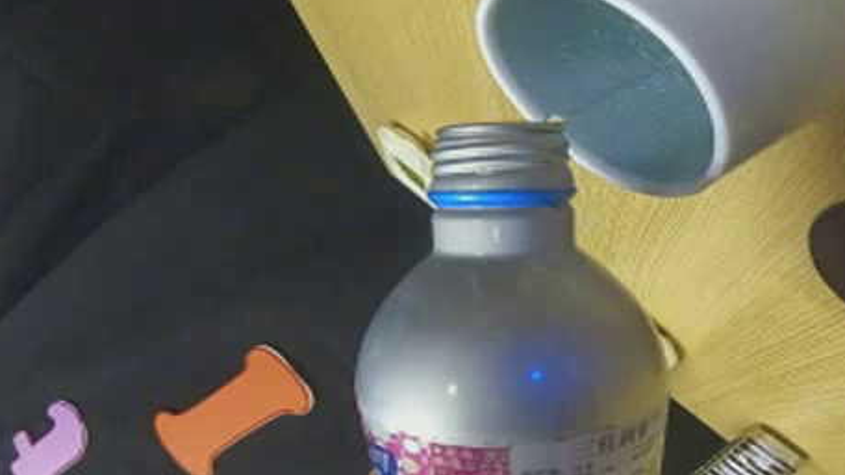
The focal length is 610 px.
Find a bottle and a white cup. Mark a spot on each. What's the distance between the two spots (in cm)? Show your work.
Bottle: at (508, 362), depth ≈ 9.7 cm
White cup: at (681, 38), depth ≈ 7.6 cm
Offset across the image ≈ 5.9 cm
Depth offset = 9.7 - 7.6 = 2.1 cm
Total distance = sqrt(offset across the image^2 + depth offset^2) = sqrt(5.9^2 + 2.1^2) = 6.3 cm
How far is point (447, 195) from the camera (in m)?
0.104
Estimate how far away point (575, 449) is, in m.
0.100
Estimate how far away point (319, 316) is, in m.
0.673
